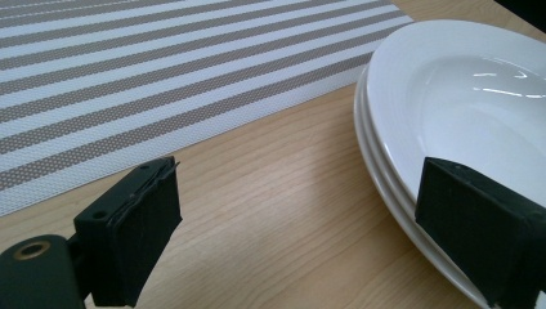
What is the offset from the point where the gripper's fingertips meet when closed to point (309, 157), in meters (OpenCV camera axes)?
(0.014, -0.005, 0.071)

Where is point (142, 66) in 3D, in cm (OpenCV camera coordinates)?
(-9.5, -6.5, 20.3)

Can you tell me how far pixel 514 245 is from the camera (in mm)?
61

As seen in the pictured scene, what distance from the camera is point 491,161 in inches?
7.19

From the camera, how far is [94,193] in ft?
0.484

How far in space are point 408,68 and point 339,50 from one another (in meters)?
0.090

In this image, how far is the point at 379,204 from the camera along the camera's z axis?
17.5cm

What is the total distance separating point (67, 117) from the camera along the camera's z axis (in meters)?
0.170

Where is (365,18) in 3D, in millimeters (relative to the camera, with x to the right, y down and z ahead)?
(97, -144, 295)

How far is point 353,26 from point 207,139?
0.201m

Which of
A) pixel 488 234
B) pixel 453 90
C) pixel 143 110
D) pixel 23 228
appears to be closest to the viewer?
pixel 488 234

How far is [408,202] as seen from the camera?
126 millimetres

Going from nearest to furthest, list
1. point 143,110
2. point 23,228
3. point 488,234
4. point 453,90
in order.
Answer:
point 488,234, point 23,228, point 143,110, point 453,90

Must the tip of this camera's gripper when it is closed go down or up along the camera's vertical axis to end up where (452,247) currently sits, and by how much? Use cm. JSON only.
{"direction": "down", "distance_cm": 1.9}

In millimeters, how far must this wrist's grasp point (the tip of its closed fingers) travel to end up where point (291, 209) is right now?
55

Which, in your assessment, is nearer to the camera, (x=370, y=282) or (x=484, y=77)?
(x=370, y=282)

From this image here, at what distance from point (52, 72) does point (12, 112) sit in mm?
37

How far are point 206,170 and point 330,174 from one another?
78mm

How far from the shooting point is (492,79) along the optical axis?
20.9 centimetres

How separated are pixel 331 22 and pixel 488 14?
23.5cm

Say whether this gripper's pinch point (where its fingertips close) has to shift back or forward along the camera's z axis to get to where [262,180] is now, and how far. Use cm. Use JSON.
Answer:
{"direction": "forward", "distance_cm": 5.6}

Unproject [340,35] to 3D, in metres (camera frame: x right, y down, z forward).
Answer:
(0.065, -0.116, 0.270)

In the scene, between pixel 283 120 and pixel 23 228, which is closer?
pixel 23 228

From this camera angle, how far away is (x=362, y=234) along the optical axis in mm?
162

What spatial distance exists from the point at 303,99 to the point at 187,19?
12.7 cm

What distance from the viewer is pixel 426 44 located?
19.3cm

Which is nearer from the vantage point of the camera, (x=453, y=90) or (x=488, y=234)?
(x=488, y=234)
